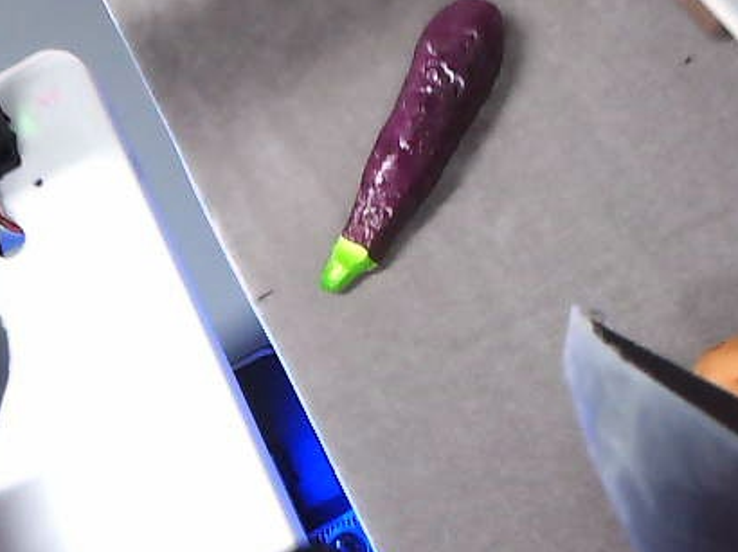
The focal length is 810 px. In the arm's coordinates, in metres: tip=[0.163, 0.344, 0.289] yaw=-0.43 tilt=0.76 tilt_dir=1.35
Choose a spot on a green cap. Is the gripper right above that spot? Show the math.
Green cap: pixel (350, 263)
Spot straight below the gripper: (406, 442)
Offset right in the picture ≈ -0.022 m
Offset up in the picture ≈ 0.082 m
Picture right, in the arm's axes = (cos(yaw), sin(yaw)) = (cos(-0.43), sin(-0.43)) = (0.909, -0.417)
Picture up, in the arm's axes = (-sin(yaw), cos(yaw)) = (0.417, 0.909)
Move = offset right × picture right + offset up × picture up = -0.022 × (0.909, -0.417) + 0.082 × (0.417, 0.909) = (0.014, 0.084) m
Target = tip + move = (0.163, 0.344) + (0.014, 0.084) = (0.177, 0.428) m
Distance to move = √(0.014² + 0.084²) = 0.085 m
Lined up (within 0.02 m)? 0.085 ≥ 0.02, so no
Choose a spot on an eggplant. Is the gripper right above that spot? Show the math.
Eggplant: pixel (458, 56)
Spot straight below the gripper: (406, 442)
Offset right in the picture ≈ 0.036 m
Offset up in the picture ≈ 0.179 m
Picture right, in the arm's axes = (cos(yaw), sin(yaw)) = (cos(-0.43), sin(-0.43)) = (0.909, -0.417)
Picture up, in the arm's axes = (-sin(yaw), cos(yaw)) = (0.417, 0.909)
Move = offset right × picture right + offset up × picture up = 0.036 × (0.909, -0.417) + 0.179 × (0.417, 0.909) = (0.107, 0.148) m
Target = tip + move = (0.163, 0.344) + (0.107, 0.148) = (0.270, 0.492) m
Distance to move = √(0.107² + 0.148²) = 0.183 m
Lined up (within 0.02 m)? 0.183 ≥ 0.02, so no
